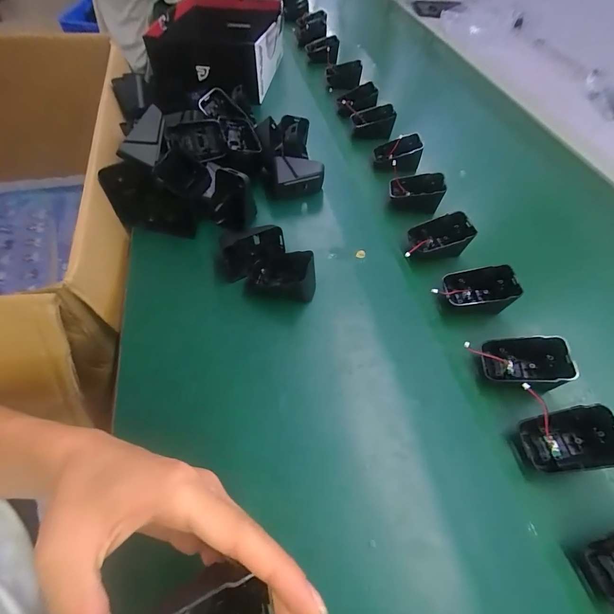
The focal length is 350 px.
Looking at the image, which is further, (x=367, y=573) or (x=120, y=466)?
(x=367, y=573)

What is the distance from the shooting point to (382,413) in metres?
0.29

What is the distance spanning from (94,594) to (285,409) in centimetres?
16.9

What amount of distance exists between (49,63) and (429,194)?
619 mm

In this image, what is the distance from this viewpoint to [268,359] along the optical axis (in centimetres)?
32.1

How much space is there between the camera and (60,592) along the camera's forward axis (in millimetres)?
144

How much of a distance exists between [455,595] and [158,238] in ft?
1.41

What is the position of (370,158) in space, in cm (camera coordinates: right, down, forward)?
(9.7, -22.5, 52.3)

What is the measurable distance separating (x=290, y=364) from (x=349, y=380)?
5.6 cm

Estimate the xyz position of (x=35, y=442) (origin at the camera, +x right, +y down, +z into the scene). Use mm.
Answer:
(-168, 84, 214)

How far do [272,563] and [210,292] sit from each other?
269 millimetres

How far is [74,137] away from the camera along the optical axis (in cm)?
63.9

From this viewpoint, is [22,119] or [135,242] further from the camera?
[22,119]

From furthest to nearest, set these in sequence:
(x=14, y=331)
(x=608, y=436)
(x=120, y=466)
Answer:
1. (x=14, y=331)
2. (x=608, y=436)
3. (x=120, y=466)

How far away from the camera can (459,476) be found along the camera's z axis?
0.859ft

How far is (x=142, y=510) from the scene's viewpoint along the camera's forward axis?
160mm

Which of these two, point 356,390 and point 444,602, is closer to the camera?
point 444,602

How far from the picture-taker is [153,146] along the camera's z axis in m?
0.38

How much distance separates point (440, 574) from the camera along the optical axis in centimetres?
23.3

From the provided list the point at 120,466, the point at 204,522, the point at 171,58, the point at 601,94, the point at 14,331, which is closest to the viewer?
the point at 204,522

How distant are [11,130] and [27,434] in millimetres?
695

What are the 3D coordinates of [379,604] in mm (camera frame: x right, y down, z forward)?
(47, 193, 224)

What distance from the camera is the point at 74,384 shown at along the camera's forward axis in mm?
325
